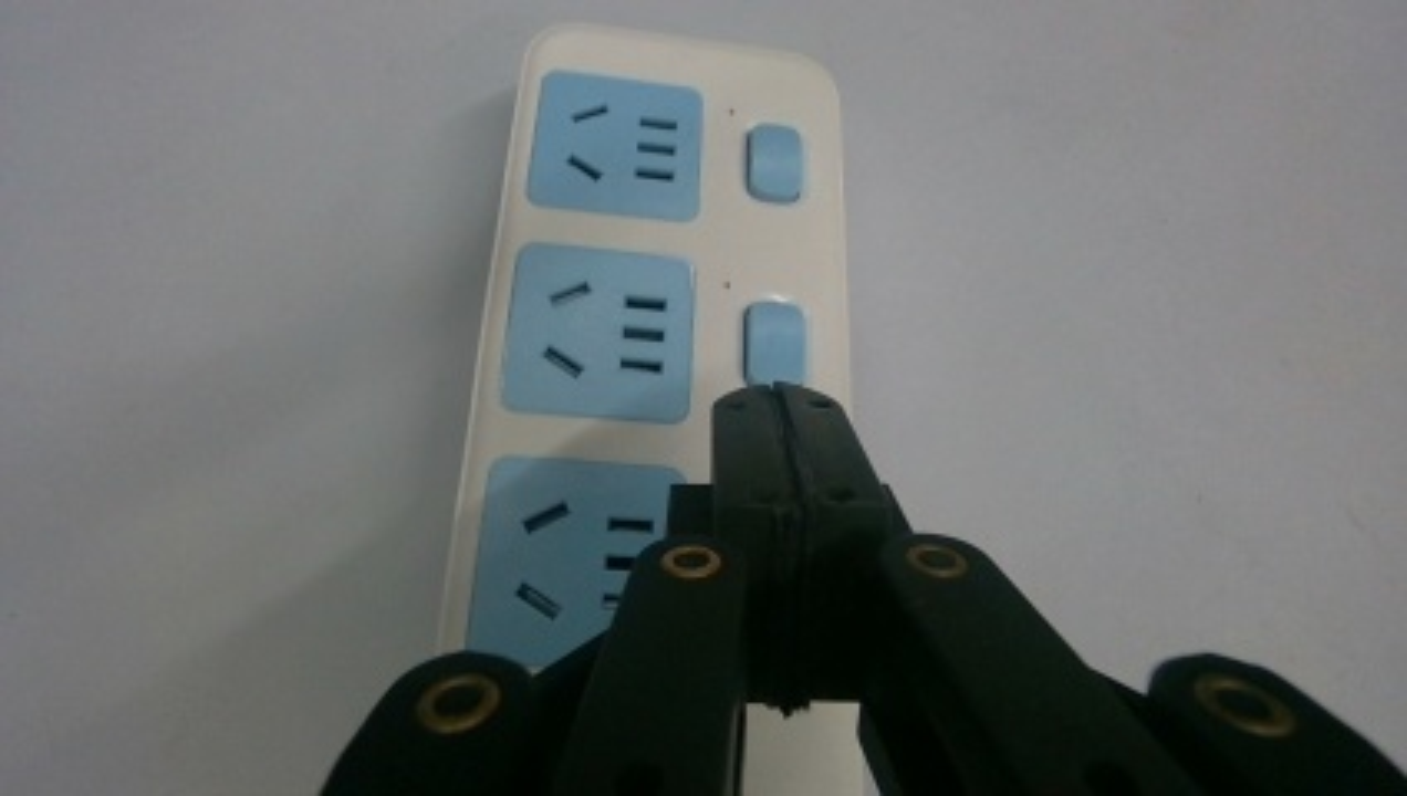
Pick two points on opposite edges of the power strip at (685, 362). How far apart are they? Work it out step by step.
Actual size ≈ 7.0 cm
Edges: (481, 334), (849, 385)
Size in the image = √((849 - 481)² + (385 - 334)²) = 372 px
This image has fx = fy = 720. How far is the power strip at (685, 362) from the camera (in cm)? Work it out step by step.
Distance = focal length × actual size / size in the image = 720 × 7.0 / 372 = 13.5 cm
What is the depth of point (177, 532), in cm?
14.1
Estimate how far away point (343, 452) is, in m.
0.150
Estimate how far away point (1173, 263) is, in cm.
19.5
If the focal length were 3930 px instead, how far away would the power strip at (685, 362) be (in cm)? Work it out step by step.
Distance = focal length × actual size / size in the image = 3930 × 7.0 / 372 = 74.0 cm
